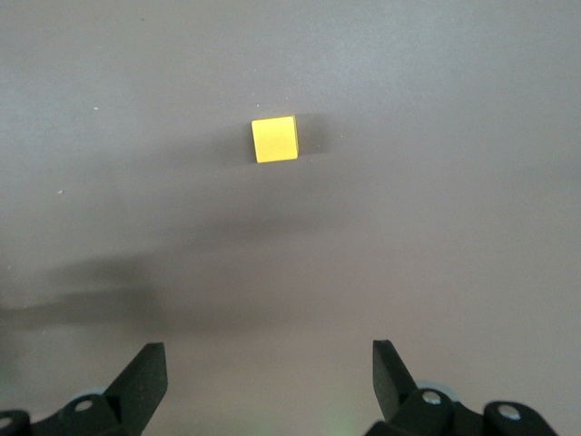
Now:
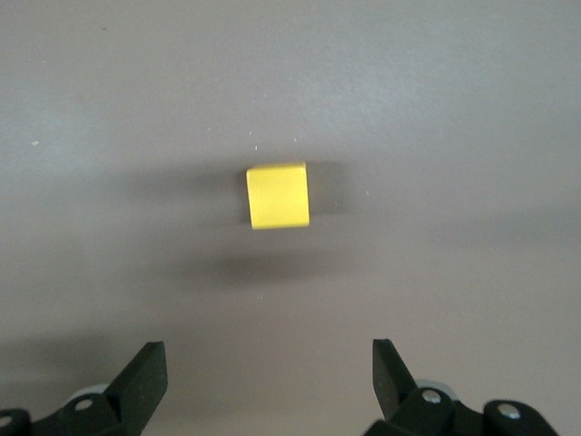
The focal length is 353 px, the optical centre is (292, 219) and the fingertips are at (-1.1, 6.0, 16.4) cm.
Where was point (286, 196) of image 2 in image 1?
[280, 138]
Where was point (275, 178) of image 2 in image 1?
[271, 125]
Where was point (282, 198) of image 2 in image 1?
[277, 140]
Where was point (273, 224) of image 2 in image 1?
[272, 159]
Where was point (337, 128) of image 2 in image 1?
[317, 88]
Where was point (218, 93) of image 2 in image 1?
[228, 64]
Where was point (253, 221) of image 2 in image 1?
[258, 157]
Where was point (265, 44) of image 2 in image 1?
[261, 26]
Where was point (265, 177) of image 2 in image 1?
[263, 125]
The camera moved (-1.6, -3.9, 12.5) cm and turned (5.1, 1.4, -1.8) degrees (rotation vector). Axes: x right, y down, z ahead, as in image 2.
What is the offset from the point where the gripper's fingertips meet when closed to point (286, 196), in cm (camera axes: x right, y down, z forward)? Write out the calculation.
Same point in image 1: (280, 138)
Lens distortion: small
With the camera's turn undone = (280, 138) rotated by (-5.1, -1.4, 1.8) degrees = (274, 170)
Parallax in y = 170 − 196 = -26 px
Pixels from centre = 170 − 219 = -49 px
Depth = (focal length × move down − pixels from centre × move ahead) ÷ parallax = (353 × (-3.9) − (-49) × 12.5) ÷ (-26) = (-1376.7 − (-612.5)) ÷ (-26) = -764.2 ÷ (-26) = 29.4 cm
Right of the camera = (x − centre x) × depth ÷ focal length = (286 − 292) × 29.4 ÷ 353 = -0.5 cm
Down from the camera = (y − centre y) × depth ÷ focal length = (196 − 219) × 29.4 ÷ 353 = -1.9 cm
From the fingertips = (right, down, depth) − fingertips = (-0.5, -1.9, 29.4) − (-1.1, 6.0, 16.4) = (0.6, -7.9, 13.0) cm
Would the fingertips close on that exact spot? no
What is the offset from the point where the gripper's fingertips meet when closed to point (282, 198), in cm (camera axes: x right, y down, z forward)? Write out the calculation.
Same point in image 1: (277, 140)
Lens distortion: small
With the camera's turn undone = (277, 140) rotated by (-5.1, -1.4, 1.8) degrees = (271, 172)
Parallax in y = 172 − 198 = -26 px
Pixels from centre = 172 − 219 = -47 px
Depth = (focal length × move down − pixels from centre × move ahead) ÷ parallax = (353 × (-3.9) − (-47) × 12.5) ÷ (-26) = (-1376.7 − (-587.5)) ÷ (-26) = -789.2 ÷ (-26) = 30.4 cm
Right of the camera = (x − centre x) × depth ÷ focal length = (282 − 292) × 30.4 ÷ 353 = -0.9 cm
Down from the camera = (y − centre y) × depth ÷ focal length = (198 − 219) × 30.4 ÷ 353 = -1.8 cm
From the fingertips = (right, down, depth) − fingertips = (-0.9, -1.8, 30.4) − (-1.1, 6.0, 16.4) = (0.2, -7.8, 14.0) cm
Would the fingertips close on that exact spot? no
